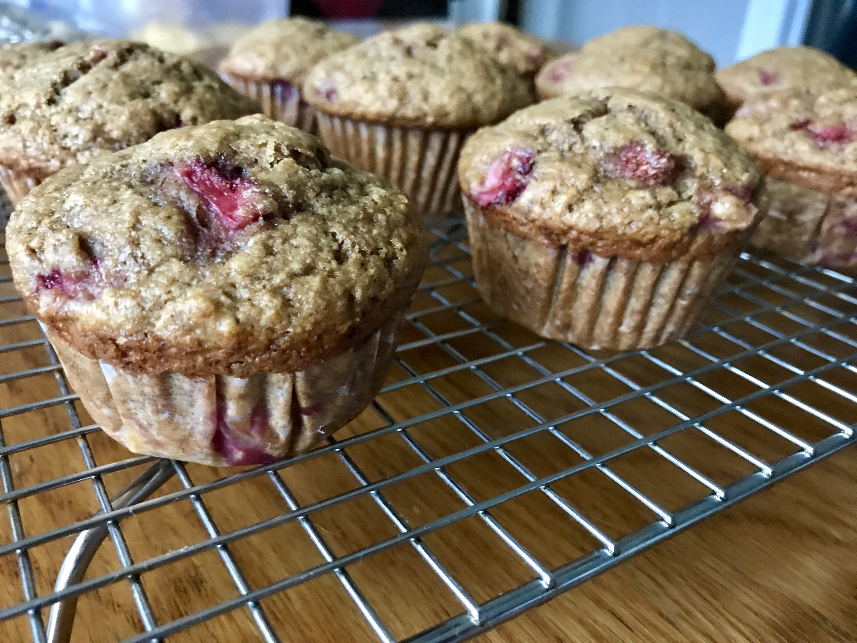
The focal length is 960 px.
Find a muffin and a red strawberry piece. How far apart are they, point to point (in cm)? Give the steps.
Muffin: at (220, 286), depth: about 16.4 cm
Red strawberry piece: at (224, 194), depth: about 17.6 cm
Gap in the image plane: about 1.7 cm
Depth gap = 17.6 - 16.4 = 1.2 cm
Straight-line distance = sqrt(gap in the image plane^2 + depth gap^2) = sqrt(1.7^2 + 1.2^2) = 2.1 cm
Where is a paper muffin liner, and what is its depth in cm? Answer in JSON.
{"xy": [230, 403], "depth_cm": 17.6}
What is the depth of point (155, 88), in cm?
23.2
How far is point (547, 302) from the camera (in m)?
0.236
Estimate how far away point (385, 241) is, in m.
0.182
